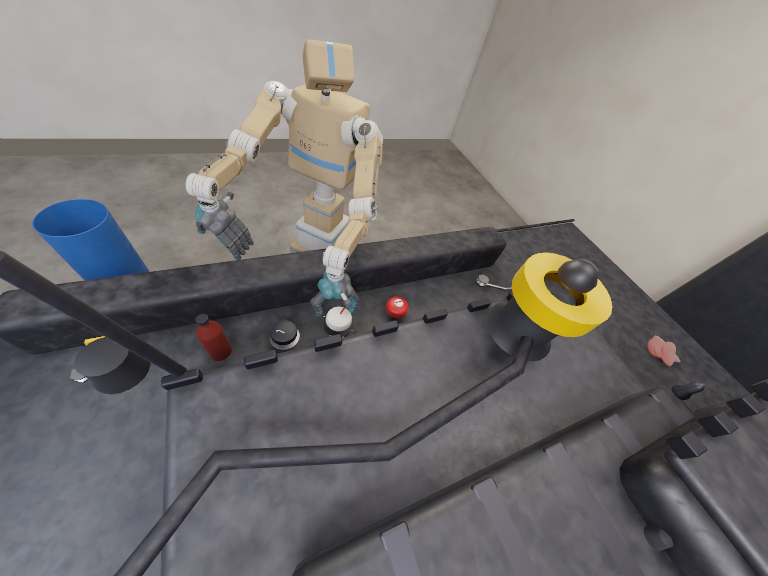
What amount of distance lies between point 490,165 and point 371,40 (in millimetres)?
1935

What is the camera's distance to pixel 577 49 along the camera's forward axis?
8.475 feet

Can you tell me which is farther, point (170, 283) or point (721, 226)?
point (721, 226)

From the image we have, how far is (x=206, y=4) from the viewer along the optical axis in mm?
2476

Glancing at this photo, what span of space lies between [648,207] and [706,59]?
3.092 ft

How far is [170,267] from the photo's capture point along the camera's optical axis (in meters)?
2.17

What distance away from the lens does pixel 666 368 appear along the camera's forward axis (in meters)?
1.44

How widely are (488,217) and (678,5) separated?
6.295 feet

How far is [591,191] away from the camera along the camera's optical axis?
8.817 ft

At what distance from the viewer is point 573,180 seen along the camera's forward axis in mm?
2819

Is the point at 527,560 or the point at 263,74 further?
the point at 263,74

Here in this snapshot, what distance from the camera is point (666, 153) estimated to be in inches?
85.14

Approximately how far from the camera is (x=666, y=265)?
2.28m

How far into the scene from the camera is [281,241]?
2.53 meters

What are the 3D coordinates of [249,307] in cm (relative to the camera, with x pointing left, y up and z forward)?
(53.7, -7.8, 117.2)

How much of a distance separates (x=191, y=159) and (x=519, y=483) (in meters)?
3.69

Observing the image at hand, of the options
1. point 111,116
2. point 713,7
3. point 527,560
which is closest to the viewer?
point 527,560

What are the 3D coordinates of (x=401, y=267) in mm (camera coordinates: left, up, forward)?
(-80, 93, 1334)

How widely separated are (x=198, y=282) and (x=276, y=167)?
252.5 centimetres

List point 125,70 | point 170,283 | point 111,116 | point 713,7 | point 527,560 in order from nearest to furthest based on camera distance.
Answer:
point 527,560 < point 170,283 < point 713,7 < point 125,70 < point 111,116

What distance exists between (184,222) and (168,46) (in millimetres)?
1605

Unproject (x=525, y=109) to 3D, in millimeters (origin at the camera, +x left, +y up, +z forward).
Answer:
(-1521, 1919, 3152)

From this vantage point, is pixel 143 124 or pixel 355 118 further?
pixel 143 124
